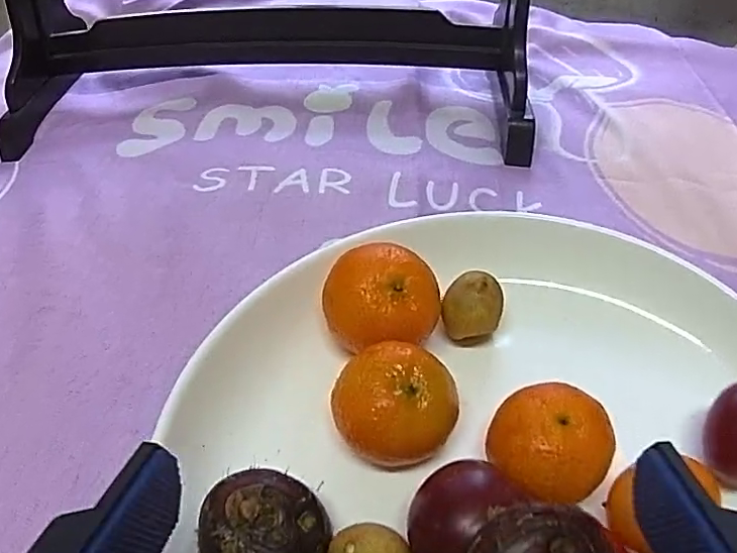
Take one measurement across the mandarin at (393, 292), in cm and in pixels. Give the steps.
Real size ≈ 4.5 cm
Endpoints: (322, 303), (439, 286)
Apparent size = √((439 − 322)² + (303 − 286)²) = 118 px
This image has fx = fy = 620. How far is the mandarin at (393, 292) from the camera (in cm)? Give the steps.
Depth = focal length × real size / apparent size = 620 × 4.5 / 118 = 23.6 cm
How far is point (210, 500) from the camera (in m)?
0.178
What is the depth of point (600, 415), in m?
0.198
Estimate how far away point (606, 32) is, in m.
0.485
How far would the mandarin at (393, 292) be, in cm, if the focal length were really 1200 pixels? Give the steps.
Depth = focal length × real size / apparent size = 1200 × 4.5 / 118 = 45.8 cm
